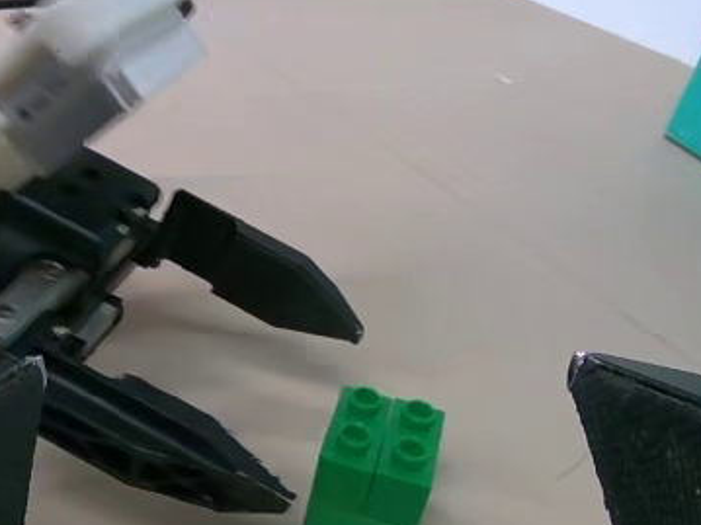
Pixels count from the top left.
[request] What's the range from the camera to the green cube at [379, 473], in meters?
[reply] 0.196 meters.
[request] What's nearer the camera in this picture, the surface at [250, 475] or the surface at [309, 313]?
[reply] The surface at [250, 475].
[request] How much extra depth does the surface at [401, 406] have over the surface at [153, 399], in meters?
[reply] 0.030 meters.
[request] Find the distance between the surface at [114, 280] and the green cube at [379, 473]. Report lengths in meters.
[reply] 0.099 meters.
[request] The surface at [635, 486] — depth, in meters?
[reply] 0.091 meters.
